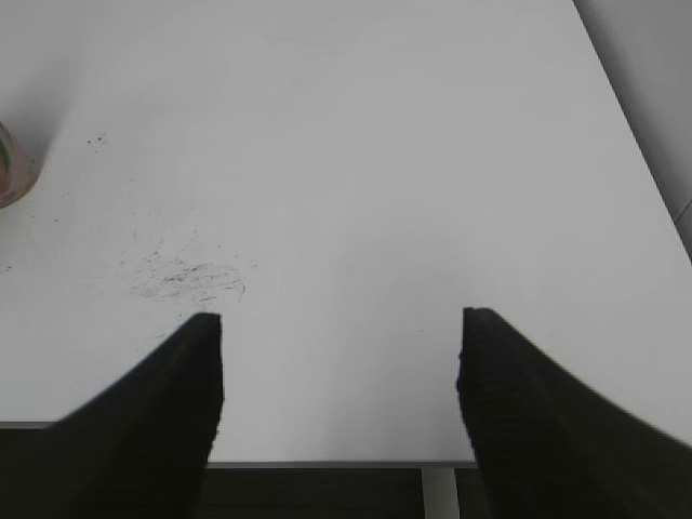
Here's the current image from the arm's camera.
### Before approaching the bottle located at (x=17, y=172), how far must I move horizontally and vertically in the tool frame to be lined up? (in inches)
Left 10.1in, then down 2.2in.

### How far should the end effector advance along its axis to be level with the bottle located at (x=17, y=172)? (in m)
0.323m.

